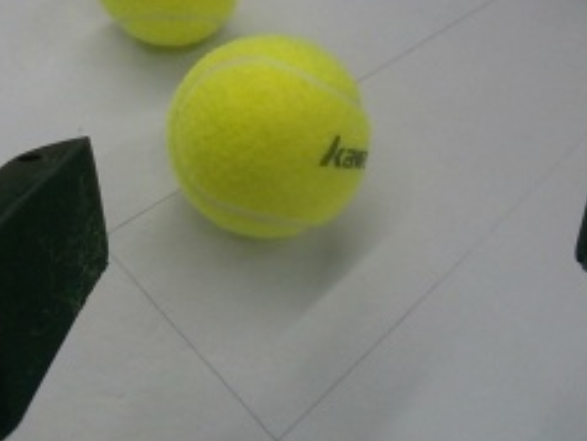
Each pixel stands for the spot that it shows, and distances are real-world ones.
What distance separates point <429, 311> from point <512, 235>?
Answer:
The actual distance between point <429, 311> and point <512, 235> is close to 0.051 metres.
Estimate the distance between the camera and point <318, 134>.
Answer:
Measured from the camera, point <318, 134> is 0.154 metres away.
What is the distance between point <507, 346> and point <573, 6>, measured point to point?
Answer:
The estimated distance from point <573, 6> to point <507, 346> is 0.239 metres.
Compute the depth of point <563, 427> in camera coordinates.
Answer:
Point <563, 427> sits 0.165 metres from the camera.
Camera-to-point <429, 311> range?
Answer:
Looking through the camera, point <429, 311> is about 0.185 metres away.
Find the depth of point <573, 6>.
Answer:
The z-distance from the camera to point <573, 6> is 0.318 metres.
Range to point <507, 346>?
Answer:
From where the picture was taken, point <507, 346> is about 0.179 metres away.
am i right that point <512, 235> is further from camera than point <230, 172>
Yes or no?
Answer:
yes
